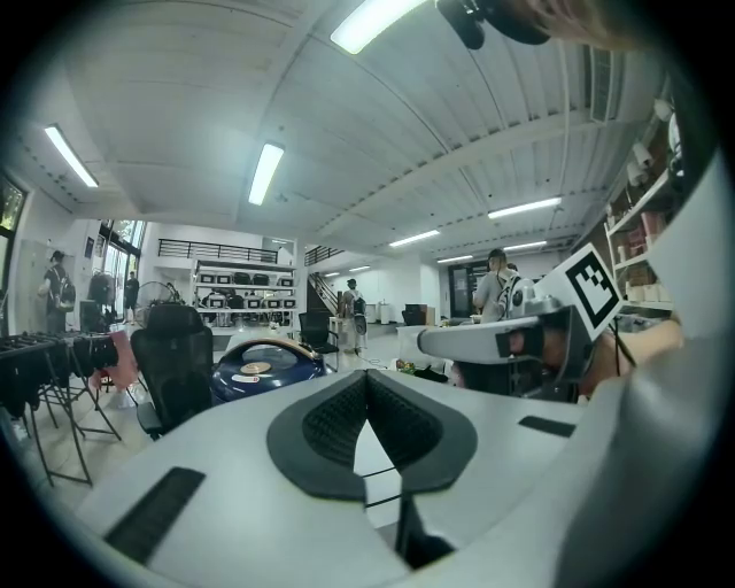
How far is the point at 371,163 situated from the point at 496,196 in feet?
7.337

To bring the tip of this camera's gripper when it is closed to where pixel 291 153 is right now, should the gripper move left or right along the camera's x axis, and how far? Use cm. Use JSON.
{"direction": "left", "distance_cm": 87.4}

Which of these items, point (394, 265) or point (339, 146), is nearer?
point (339, 146)

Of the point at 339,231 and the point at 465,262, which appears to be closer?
the point at 339,231

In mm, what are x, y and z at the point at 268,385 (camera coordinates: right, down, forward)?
(-174, 176, 262)

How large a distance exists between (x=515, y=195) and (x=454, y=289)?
12.577 ft

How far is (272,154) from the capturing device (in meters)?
1.255

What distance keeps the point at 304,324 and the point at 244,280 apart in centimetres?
137.6

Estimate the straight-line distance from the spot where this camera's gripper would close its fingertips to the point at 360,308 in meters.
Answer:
3.529

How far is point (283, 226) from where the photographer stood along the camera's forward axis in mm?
3566

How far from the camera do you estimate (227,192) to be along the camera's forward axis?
2.043m

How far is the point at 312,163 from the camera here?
72.90 inches

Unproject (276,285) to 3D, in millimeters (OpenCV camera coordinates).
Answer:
(-1746, -40, 3176)

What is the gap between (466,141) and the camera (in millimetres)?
1435

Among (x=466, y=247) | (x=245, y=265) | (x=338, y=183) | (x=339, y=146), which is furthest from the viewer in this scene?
(x=466, y=247)

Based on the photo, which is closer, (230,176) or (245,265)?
(230,176)

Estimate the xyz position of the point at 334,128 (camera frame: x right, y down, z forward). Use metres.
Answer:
(-0.306, -1.603, 1.359)

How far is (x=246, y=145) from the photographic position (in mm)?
1355

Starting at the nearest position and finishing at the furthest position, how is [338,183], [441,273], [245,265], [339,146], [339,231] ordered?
[339,146]
[338,183]
[245,265]
[339,231]
[441,273]

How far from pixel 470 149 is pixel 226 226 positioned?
4.155 meters

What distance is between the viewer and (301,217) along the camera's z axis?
3.269m

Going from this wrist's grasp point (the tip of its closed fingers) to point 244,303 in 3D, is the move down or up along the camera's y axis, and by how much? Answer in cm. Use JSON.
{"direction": "down", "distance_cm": 24.1}

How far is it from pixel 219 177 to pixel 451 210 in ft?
12.831

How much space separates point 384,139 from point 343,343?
3.704 m

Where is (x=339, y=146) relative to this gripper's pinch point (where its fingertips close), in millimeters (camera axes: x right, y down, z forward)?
(-298, -1637, 1506)

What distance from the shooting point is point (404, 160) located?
1851 millimetres

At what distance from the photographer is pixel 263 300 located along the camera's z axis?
9.702 feet
